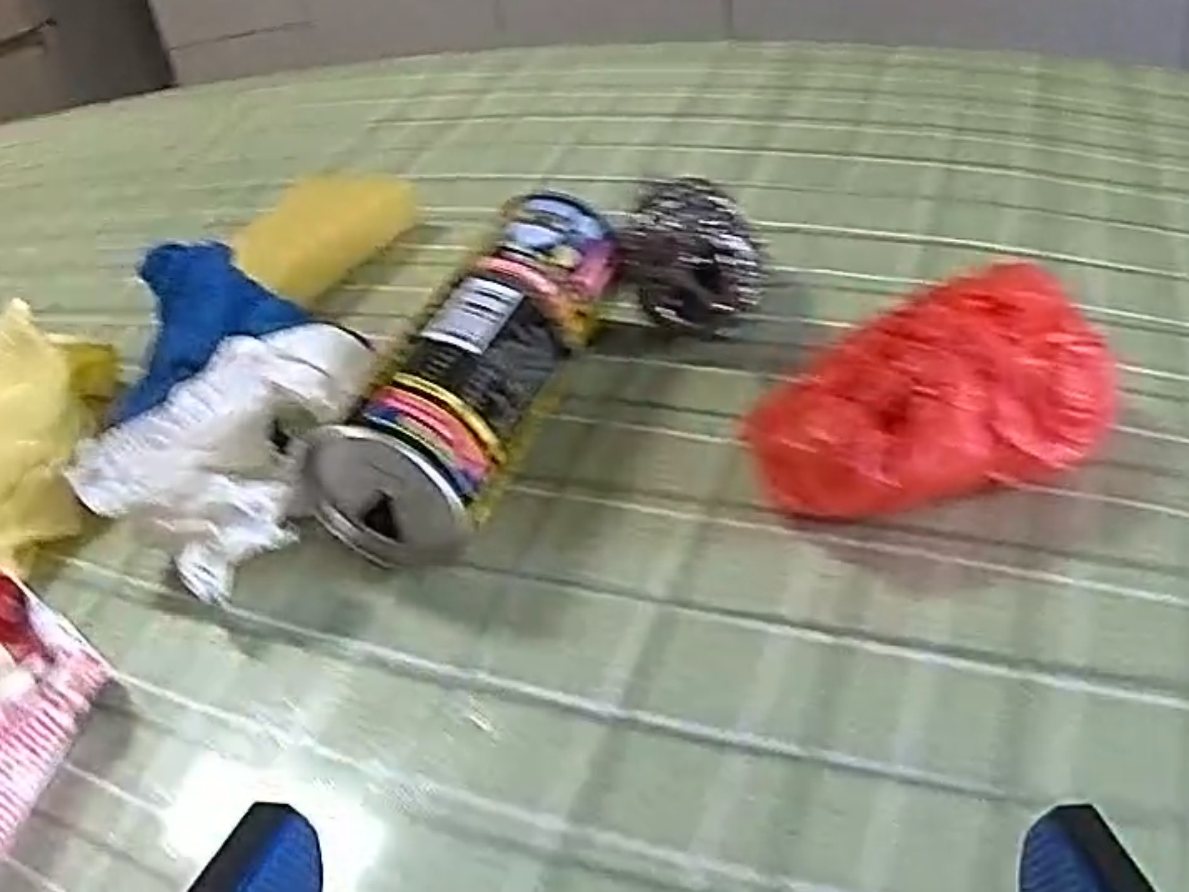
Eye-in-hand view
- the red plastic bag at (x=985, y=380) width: 0.052 meters
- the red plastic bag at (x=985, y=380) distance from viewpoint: 0.250 meters
